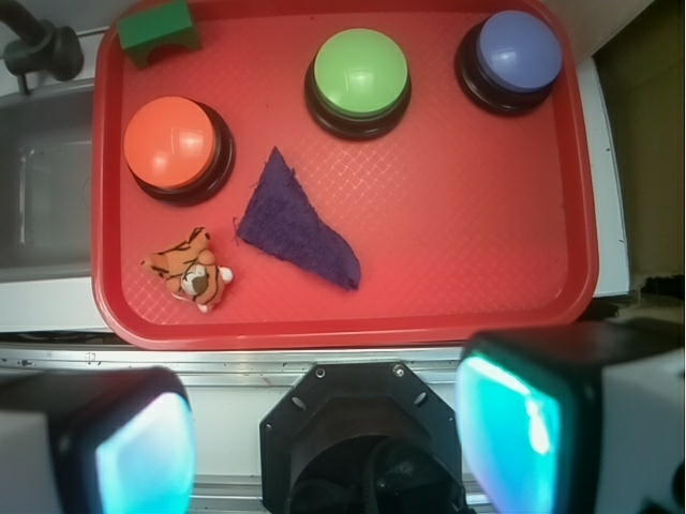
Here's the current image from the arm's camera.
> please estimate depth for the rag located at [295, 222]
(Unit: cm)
That's 27.5 centimeters.
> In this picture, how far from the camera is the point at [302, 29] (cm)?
I'd estimate 29.4 centimeters.
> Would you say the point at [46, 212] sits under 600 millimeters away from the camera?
Yep.
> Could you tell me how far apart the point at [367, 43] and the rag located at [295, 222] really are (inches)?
They're about 5.6 inches apart.
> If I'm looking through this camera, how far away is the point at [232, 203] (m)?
It's about 0.288 meters away.
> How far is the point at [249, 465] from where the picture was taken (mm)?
280 millimeters or so.
